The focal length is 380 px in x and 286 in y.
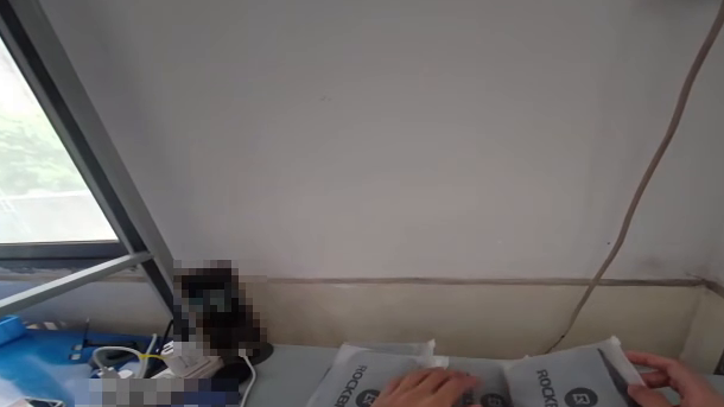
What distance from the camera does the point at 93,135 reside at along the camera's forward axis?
0.529 m

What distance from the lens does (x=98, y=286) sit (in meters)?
0.773

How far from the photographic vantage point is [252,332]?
53.2 cm

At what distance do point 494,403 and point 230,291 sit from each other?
15.64 inches

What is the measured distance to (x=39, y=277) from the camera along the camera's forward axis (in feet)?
2.604

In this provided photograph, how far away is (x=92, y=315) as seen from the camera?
78.2 centimetres

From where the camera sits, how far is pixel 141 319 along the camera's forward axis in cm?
78.7

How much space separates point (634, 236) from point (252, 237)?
533mm

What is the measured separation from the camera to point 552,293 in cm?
47.5

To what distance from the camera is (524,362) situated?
1.292ft

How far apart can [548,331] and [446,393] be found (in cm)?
25.9

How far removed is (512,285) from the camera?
0.496 m

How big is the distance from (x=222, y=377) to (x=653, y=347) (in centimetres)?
62.5

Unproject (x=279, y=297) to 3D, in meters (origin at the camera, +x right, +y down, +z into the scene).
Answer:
(-0.148, 0.228, 0.673)

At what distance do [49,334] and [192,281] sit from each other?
53.1 cm

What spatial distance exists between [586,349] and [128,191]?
631mm

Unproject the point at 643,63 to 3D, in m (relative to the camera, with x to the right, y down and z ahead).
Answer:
(0.286, -0.182, 0.401)

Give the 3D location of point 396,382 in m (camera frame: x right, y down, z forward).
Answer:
(0.035, 0.243, 0.345)
